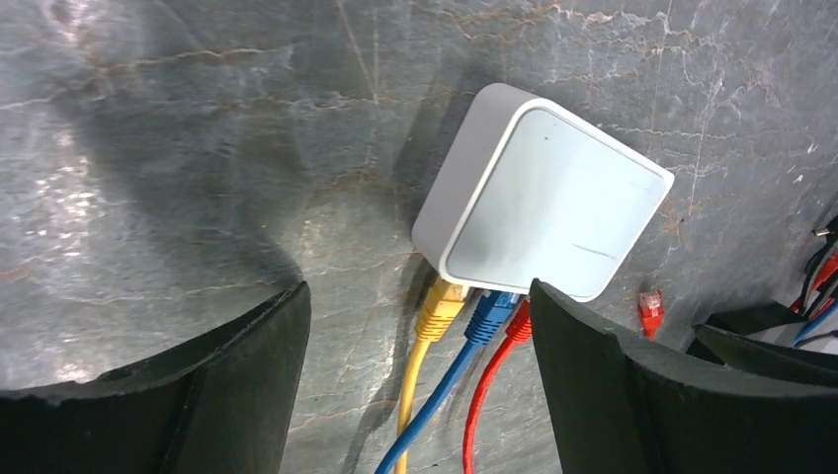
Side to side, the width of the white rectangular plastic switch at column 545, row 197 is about 6.9 centimeters.
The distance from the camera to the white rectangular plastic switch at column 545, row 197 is 15.4 centimeters.
